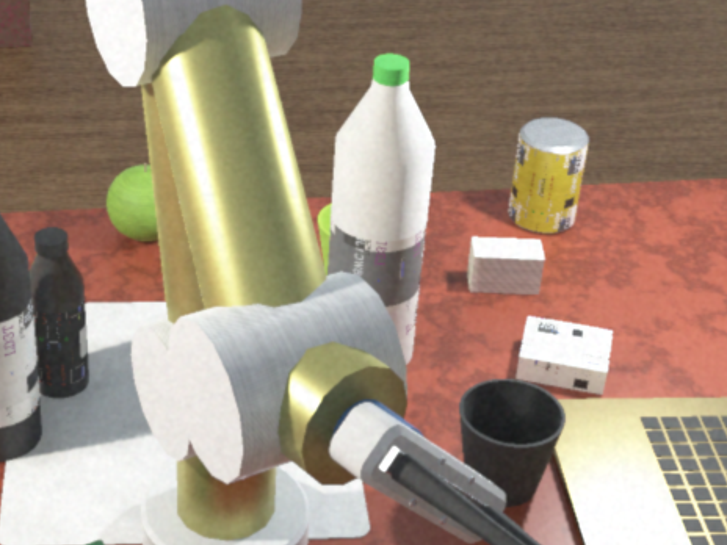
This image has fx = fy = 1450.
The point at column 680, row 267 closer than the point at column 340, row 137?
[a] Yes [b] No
[b] No
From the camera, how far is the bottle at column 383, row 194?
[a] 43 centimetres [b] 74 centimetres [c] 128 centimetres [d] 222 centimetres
[c] 128 centimetres
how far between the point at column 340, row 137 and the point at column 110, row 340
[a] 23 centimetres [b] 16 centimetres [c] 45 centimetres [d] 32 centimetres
[d] 32 centimetres
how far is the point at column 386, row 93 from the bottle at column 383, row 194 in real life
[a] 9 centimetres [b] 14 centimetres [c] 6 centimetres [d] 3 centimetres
[a] 9 centimetres
